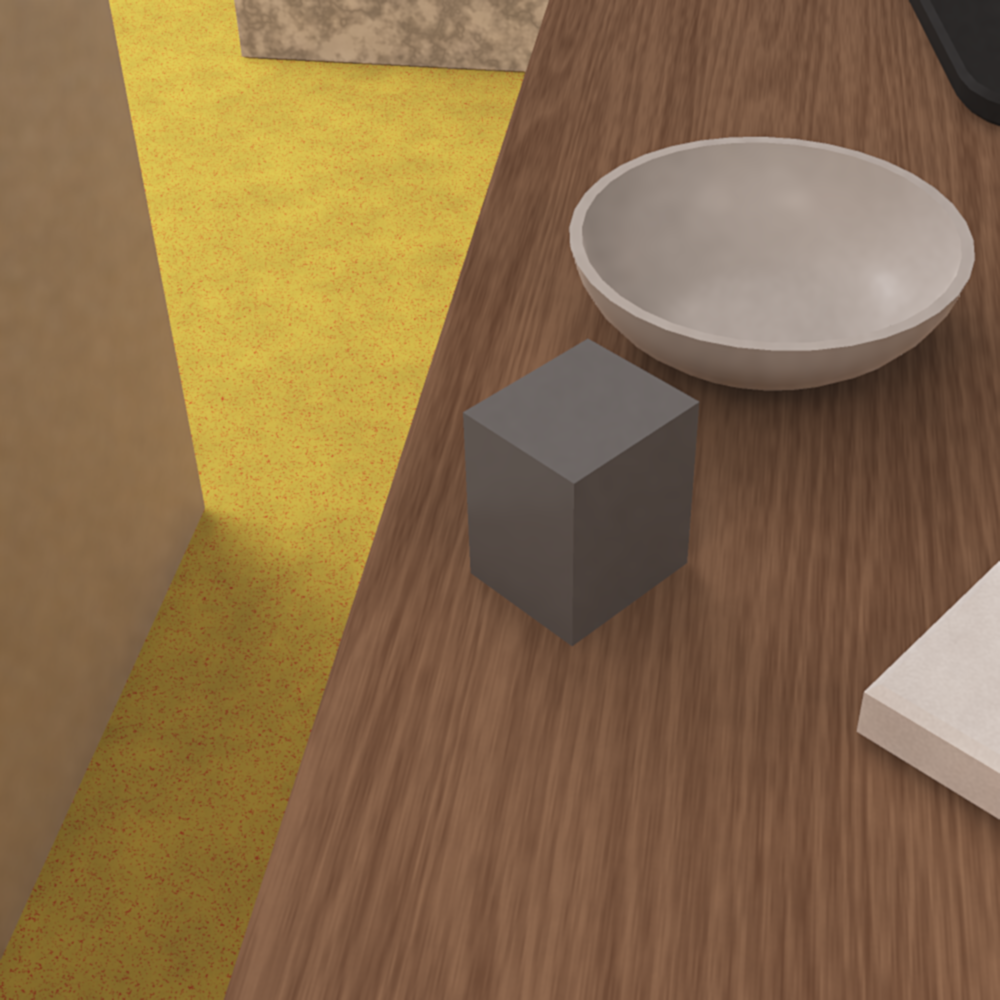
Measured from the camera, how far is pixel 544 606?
32.4cm

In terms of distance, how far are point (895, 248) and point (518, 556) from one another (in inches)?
5.88

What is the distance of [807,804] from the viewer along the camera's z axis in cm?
29.3

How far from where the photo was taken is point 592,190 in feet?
1.33

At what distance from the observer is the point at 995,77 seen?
19.12 inches

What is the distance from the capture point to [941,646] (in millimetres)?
301

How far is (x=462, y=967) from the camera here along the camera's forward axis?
269 mm

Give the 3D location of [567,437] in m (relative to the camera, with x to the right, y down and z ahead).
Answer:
(0.013, -0.012, 0.306)

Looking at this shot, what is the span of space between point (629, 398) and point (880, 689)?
0.07m

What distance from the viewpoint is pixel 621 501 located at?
310mm

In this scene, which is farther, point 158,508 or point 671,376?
point 158,508

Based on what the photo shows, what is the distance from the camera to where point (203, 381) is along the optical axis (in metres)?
1.45

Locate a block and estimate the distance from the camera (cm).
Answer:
(579,488), 29.8 cm

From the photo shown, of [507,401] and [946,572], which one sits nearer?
[507,401]

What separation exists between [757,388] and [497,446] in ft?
0.29

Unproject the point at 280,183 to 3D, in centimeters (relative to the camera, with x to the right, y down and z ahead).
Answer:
(-23.6, -34.0, 172.0)

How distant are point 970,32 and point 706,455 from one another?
8.74 inches

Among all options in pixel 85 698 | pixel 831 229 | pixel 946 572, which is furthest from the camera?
pixel 85 698
